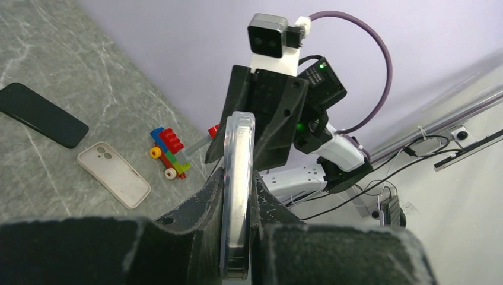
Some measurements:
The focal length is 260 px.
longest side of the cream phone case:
0.15m
